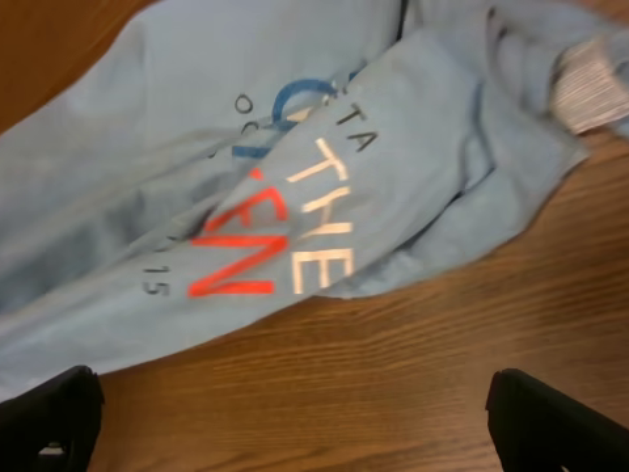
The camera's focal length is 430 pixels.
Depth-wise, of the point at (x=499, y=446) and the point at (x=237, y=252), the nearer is the point at (x=499, y=446).
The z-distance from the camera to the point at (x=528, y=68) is 8.6 inches.
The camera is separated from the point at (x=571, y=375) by 9.1 inches.
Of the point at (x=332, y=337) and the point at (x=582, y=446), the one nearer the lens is the point at (x=582, y=446).
